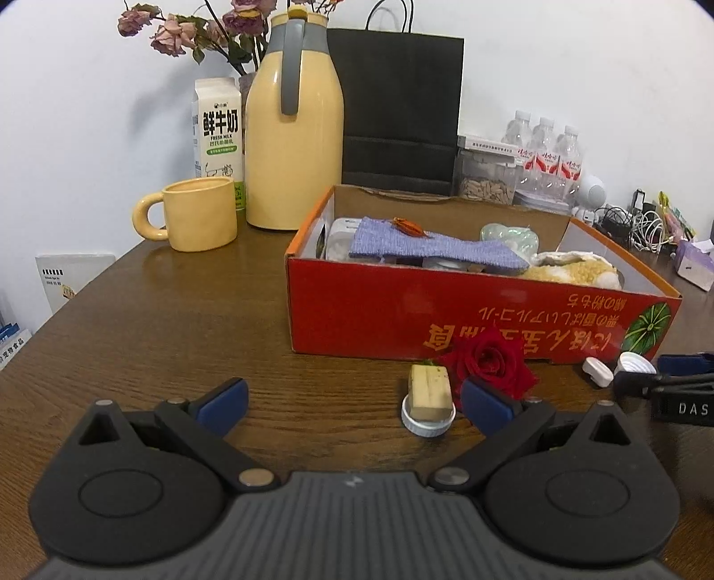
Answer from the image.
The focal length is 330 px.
**Question:** Guess how far the spot at pixel (x=377, y=359) is from the lens. In cm, please. No need to be exact.
**Answer:** I'd estimate 22 centimetres.

**Question:** Guess how far the spot at pixel (x=355, y=287) is from the lens. In cm, please. No need to be exact.
**Answer:** I'd estimate 19 centimetres.

**Question:** Guess how far the spot at pixel (x=252, y=429) is from the lens. In cm, please. No need to be exact.
**Answer:** I'd estimate 16 centimetres.

**Question:** Guess how far the spot at pixel (x=338, y=466) is from the lens. In cm, please. No need to be exact.
**Answer:** I'd estimate 15 centimetres.

**Question:** Guess how far the spot at pixel (x=459, y=146) is from the lens. In cm, please. No need to be exact.
**Answer:** I'd estimate 49 centimetres.

**Question:** Guess how far the spot at pixel (x=551, y=274) is from the lens. In cm, please. No need to be exact.
**Answer:** I'd estimate 22 centimetres.

